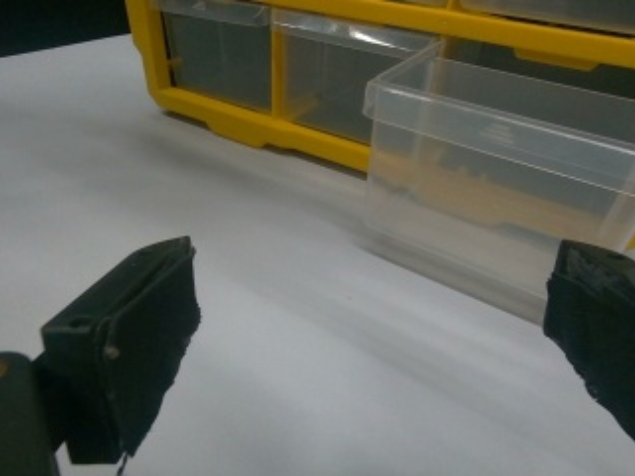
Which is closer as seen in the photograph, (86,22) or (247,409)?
(247,409)

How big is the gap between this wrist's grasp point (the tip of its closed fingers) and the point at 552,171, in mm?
91

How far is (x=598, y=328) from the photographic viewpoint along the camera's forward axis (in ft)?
0.245

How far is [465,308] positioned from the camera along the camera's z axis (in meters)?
0.220

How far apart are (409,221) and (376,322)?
0.174 feet

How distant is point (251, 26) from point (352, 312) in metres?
0.224

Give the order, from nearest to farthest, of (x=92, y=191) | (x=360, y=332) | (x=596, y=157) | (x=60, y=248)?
(x=596, y=157)
(x=360, y=332)
(x=60, y=248)
(x=92, y=191)

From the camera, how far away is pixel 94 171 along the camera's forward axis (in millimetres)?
314

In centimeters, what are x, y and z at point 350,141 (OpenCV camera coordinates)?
(2.5, -7.1, 31.9)

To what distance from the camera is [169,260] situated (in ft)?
0.271

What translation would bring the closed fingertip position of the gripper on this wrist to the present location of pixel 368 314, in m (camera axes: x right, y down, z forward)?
(0.014, 0.032, 0.102)

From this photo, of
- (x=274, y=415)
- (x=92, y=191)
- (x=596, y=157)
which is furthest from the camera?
(x=92, y=191)

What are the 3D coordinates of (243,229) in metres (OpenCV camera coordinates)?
(-0.045, -0.006, 0.267)

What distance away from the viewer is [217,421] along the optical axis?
0.548 feet

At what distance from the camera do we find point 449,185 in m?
0.193

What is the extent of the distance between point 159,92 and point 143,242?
19.1 cm

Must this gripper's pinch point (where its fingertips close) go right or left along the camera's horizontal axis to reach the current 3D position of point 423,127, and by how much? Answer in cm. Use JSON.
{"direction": "right", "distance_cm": 3.2}

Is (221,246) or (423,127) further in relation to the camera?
(221,246)

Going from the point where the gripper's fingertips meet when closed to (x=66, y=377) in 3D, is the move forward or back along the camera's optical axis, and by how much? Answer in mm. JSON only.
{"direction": "back", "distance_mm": 49}

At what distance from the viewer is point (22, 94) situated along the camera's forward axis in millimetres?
426

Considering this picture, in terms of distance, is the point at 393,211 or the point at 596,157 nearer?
the point at 596,157

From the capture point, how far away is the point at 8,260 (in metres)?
0.235

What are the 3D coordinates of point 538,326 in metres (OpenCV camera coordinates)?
(0.111, 0.044, 0.213)

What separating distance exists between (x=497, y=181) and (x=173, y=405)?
0.160m

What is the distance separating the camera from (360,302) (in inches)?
8.69

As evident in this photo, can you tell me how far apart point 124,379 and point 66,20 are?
68.1 cm

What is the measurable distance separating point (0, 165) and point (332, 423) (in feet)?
0.994
